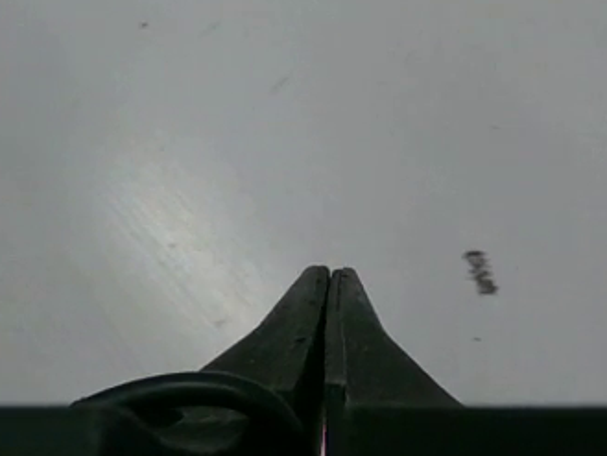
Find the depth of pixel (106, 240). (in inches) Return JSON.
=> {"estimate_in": 17.4}
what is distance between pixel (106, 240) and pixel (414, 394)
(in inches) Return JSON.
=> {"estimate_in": 15.0}
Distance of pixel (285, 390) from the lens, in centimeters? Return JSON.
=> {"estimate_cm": 8.6}
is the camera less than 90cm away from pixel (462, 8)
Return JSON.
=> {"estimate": true}
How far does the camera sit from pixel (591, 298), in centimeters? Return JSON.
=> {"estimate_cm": 40.7}
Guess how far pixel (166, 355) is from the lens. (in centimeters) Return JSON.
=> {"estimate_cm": 41.6}
